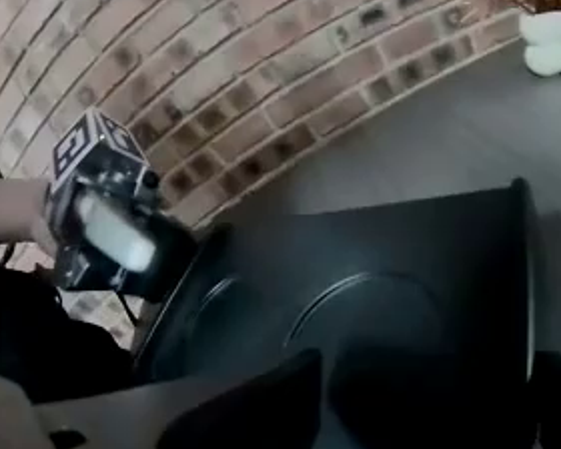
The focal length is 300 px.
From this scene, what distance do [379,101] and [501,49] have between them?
25.2 cm

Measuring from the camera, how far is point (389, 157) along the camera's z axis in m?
0.340

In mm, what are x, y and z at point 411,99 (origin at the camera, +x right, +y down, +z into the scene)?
(187, -196, 412)

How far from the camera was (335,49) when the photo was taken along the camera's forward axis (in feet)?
1.633

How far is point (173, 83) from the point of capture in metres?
0.554

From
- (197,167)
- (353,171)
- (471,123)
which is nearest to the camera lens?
(471,123)

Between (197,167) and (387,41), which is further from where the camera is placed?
(197,167)

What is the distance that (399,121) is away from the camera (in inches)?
15.13

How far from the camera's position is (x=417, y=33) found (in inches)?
18.07

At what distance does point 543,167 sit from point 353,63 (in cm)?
42.4

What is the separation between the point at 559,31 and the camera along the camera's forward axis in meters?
0.188

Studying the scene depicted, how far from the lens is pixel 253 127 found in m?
0.598

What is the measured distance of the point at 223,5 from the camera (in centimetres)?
47.1

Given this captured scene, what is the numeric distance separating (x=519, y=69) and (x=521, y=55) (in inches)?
2.19

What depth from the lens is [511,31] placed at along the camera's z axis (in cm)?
41.6

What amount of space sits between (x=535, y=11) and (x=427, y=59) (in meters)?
0.290

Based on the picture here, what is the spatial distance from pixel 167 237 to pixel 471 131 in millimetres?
327

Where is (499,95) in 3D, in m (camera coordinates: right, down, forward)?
(0.251, -0.163, 0.279)

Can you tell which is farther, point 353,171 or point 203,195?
point 203,195

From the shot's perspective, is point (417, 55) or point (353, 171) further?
point (417, 55)

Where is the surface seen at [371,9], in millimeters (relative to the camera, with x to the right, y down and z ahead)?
(125, -377, 447)

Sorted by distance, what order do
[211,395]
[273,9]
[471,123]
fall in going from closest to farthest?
[211,395], [471,123], [273,9]

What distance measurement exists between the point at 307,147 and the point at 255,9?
0.271m
